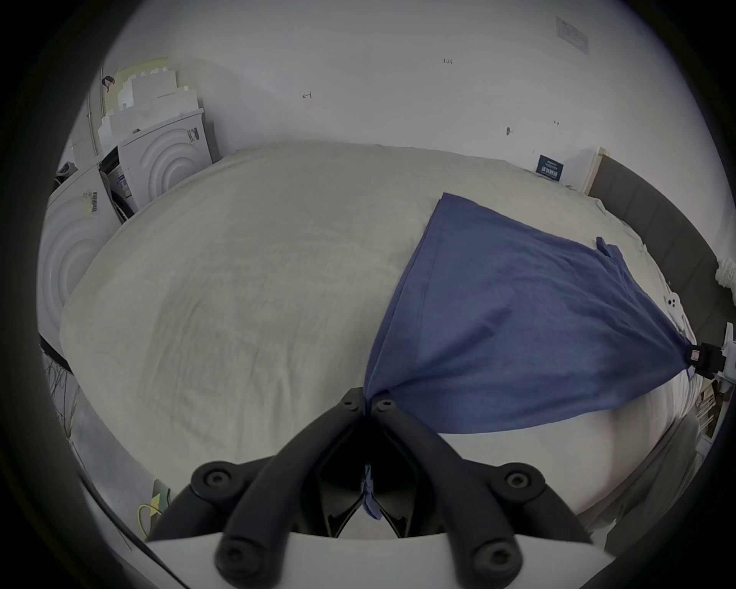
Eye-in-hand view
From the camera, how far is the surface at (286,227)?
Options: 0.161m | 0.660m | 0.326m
0.326m
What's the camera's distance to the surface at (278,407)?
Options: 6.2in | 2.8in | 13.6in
6.2in
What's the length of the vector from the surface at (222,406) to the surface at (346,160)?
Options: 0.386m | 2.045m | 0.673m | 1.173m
0.673m
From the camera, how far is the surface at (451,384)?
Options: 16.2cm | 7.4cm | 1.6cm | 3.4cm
16.2cm
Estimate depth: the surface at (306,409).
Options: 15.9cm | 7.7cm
15.9cm
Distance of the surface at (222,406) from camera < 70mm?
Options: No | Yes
No
